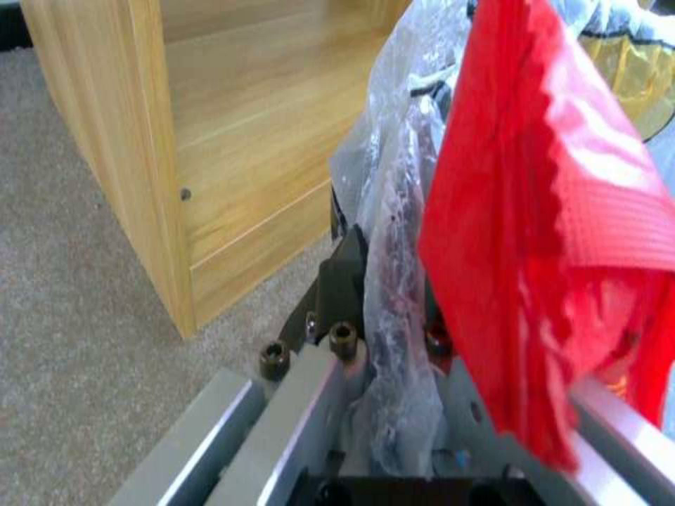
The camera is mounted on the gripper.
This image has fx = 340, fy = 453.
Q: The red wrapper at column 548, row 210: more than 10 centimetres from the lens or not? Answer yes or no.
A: no
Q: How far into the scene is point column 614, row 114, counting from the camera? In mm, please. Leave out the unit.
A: 65
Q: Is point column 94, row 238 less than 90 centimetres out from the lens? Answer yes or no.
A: yes
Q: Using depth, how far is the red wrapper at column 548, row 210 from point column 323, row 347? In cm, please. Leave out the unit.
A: 6.1
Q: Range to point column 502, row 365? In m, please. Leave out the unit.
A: 0.069
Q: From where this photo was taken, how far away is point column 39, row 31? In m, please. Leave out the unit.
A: 0.403
